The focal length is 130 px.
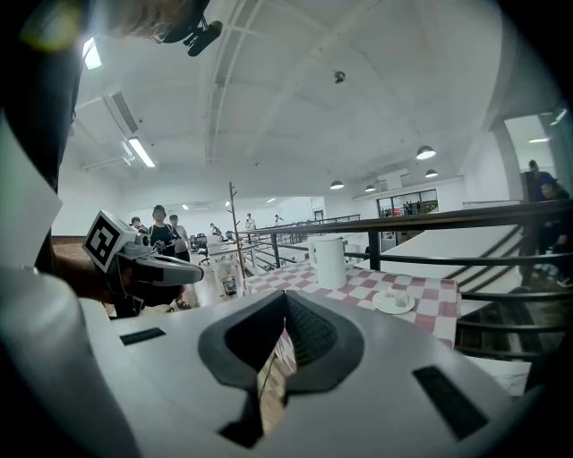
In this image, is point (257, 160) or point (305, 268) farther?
point (257, 160)

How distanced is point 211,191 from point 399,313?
16.809 ft

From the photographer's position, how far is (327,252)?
587mm

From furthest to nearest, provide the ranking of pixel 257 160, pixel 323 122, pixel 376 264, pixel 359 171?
pixel 359 171, pixel 257 160, pixel 323 122, pixel 376 264

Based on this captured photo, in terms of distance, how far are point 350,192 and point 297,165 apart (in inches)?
111.55

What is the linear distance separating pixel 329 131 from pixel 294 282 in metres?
4.367

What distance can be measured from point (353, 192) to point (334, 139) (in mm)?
2969

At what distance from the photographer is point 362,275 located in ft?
2.124

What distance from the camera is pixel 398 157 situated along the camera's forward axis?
4500 mm

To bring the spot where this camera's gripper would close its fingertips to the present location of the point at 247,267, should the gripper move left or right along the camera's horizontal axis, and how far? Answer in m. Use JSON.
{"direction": "left", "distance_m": 1.039}

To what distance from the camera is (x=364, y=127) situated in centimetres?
317.8

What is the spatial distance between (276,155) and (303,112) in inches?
79.77

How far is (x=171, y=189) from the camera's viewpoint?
352.5cm

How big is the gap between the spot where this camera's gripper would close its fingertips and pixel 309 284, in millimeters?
629

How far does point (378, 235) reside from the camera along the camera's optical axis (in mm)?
736

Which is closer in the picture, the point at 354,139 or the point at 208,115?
the point at 208,115

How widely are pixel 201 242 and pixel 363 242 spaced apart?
8413 millimetres

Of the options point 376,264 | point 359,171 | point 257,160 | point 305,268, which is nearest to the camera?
point 376,264

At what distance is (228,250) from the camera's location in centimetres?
227.5

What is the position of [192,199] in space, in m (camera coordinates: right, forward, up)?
(-3.217, 3.932, 0.870)

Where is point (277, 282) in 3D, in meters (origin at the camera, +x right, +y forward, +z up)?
(-0.059, 0.758, -0.333)

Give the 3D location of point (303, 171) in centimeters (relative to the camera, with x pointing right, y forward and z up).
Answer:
(64.9, 523.6, 221.8)

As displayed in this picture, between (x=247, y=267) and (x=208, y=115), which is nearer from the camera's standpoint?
(x=208, y=115)

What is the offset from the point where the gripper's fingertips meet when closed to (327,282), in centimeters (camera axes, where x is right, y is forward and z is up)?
(19.1, 48.6, -21.2)

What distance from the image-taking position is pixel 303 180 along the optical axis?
528.1 cm

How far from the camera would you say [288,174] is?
16.618 feet

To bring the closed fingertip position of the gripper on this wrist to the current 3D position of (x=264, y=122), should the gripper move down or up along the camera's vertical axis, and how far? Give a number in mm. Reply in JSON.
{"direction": "up", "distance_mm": 2633}
